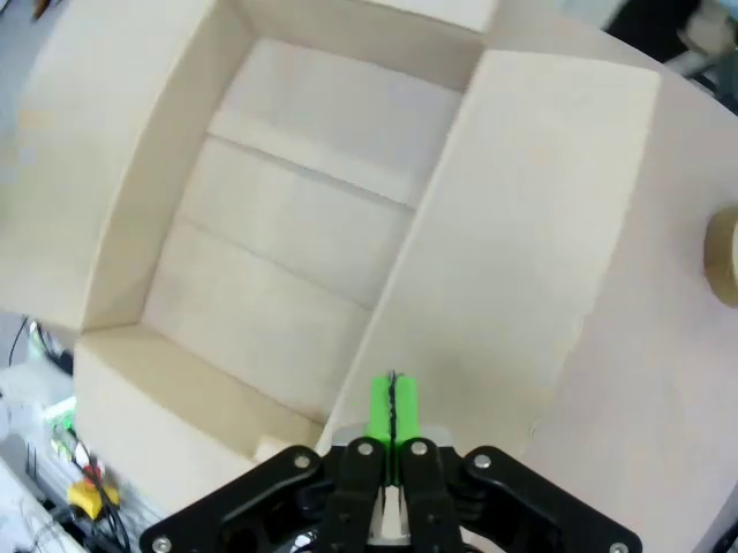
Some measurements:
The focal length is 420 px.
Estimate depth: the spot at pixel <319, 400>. Approximately 14.7 inches.
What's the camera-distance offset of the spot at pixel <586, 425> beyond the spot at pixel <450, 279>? Approximately 2.6 inches.
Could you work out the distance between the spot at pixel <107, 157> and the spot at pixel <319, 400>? Approximately 11.8 inches.
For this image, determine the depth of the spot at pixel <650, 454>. Approximately 12.0 inches.
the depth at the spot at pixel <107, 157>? Approximately 12.7 inches.
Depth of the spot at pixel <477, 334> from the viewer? Approximately 10.0 inches.
